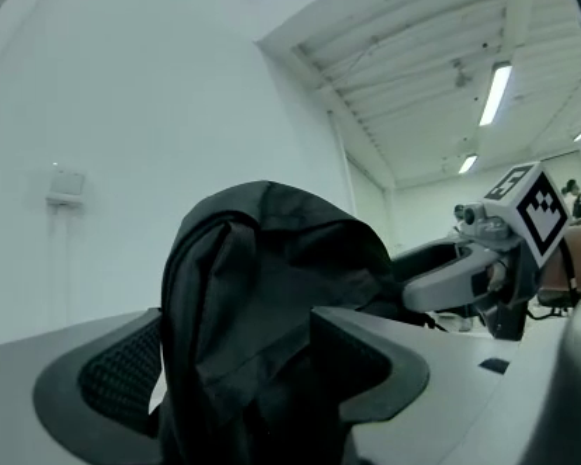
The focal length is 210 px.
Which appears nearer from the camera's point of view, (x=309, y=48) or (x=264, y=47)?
(x=264, y=47)

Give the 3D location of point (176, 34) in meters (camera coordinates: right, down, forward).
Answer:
(-0.414, -0.800, 0.554)

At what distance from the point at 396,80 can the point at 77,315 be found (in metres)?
2.811

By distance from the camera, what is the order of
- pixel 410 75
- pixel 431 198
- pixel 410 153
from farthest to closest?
pixel 431 198 → pixel 410 153 → pixel 410 75

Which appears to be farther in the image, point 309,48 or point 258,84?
point 309,48

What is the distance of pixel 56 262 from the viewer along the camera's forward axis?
10.49 inches

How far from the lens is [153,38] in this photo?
0.470 meters

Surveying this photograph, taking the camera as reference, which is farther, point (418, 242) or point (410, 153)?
point (418, 242)

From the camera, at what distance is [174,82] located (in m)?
0.550

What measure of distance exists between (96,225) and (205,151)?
0.433 meters

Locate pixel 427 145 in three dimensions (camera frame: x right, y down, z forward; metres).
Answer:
(2.561, -1.505, 3.527)

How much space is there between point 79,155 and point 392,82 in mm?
2616

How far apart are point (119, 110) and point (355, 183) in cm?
306.9

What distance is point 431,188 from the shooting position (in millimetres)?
5219

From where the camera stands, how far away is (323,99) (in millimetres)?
1846

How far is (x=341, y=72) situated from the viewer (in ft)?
5.597

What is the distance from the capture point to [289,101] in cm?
128.3

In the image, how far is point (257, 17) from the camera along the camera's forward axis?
968 millimetres

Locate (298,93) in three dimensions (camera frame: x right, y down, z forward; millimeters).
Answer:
(99, -1048, 1437)

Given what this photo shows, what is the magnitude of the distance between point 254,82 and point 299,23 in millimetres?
547

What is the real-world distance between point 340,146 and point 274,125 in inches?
46.31

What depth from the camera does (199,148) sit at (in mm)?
628

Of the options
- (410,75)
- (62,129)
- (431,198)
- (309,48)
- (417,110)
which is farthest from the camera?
(431,198)
